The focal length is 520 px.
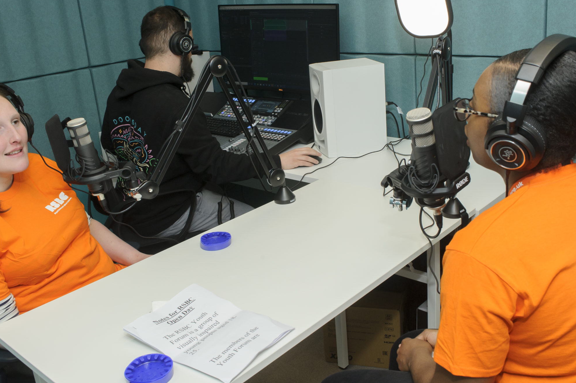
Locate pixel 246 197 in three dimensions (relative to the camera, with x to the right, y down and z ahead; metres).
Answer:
(-0.26, 0.03, 3.26)

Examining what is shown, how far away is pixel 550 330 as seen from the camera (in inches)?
32.5

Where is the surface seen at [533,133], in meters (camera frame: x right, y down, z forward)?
(0.40, -0.09, 0.85)

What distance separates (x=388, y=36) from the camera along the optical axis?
231 cm

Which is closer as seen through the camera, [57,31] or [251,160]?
[251,160]

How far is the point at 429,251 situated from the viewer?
5.29 feet

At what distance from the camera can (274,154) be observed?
220 cm

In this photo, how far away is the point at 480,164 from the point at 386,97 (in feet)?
4.82

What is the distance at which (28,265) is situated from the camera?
148 centimetres

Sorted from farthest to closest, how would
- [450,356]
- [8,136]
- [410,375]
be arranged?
[8,136]
[410,375]
[450,356]

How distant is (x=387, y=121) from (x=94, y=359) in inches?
69.2

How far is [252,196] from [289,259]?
1808 mm

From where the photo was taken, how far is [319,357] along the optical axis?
2217 mm

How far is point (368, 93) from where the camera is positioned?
7.06 ft

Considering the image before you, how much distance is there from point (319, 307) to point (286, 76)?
1.59 metres

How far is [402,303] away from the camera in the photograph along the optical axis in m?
2.04

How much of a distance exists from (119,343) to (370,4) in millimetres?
1818

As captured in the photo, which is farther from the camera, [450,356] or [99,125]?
[99,125]

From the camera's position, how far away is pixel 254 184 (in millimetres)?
2638

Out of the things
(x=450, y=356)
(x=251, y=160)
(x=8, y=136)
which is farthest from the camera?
(x=251, y=160)

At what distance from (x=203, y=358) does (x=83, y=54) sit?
2.39m

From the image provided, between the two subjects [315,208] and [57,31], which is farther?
[57,31]

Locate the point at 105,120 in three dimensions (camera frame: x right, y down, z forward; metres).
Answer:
(-0.74, -0.29, 2.12)
